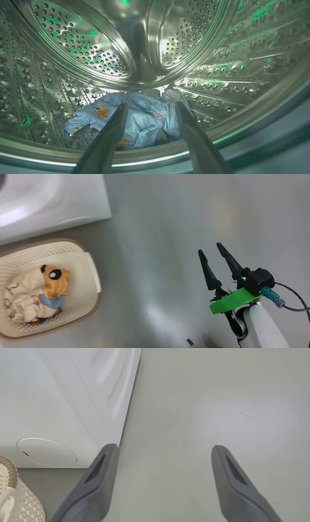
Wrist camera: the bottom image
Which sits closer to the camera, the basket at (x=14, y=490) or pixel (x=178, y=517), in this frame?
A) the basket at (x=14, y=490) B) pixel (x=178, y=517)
A)
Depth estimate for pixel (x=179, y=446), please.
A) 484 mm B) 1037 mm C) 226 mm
A)
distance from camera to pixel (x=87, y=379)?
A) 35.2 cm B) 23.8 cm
A)
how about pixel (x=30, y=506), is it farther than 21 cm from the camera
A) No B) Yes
B)
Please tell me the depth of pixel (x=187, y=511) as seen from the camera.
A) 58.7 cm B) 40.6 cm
B)
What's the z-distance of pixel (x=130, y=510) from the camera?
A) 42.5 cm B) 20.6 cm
A)
